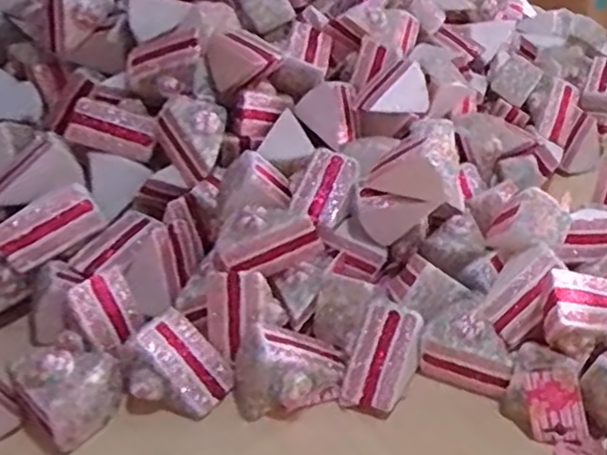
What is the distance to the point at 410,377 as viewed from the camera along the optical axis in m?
0.61

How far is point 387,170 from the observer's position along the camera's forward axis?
0.68m

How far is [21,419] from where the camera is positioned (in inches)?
24.50

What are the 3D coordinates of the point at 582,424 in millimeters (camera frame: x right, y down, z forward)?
(228, 165, 533)

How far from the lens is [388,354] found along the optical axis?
1.953ft

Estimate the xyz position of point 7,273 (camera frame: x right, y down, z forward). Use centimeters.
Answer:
(-26.3, 4.0, 71.7)

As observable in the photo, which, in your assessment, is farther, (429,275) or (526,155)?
(526,155)

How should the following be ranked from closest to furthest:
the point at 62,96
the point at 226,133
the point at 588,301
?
1. the point at 588,301
2. the point at 226,133
3. the point at 62,96

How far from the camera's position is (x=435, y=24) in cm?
91.5

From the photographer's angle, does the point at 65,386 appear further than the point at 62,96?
No

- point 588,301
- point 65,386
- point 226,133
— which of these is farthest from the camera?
point 226,133

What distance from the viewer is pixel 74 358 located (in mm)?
635

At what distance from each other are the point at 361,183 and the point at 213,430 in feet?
0.86

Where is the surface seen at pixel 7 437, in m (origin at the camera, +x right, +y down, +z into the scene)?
(-0.224, 0.164, 0.623)

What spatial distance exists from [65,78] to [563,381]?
64.8 centimetres

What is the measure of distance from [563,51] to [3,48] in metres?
0.77

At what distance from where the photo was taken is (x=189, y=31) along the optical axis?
0.80 m

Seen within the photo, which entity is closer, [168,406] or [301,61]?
[168,406]

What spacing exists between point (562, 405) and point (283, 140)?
1.301 ft

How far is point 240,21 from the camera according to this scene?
823mm

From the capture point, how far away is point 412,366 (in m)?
0.61

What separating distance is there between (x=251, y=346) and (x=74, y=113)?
0.34 metres
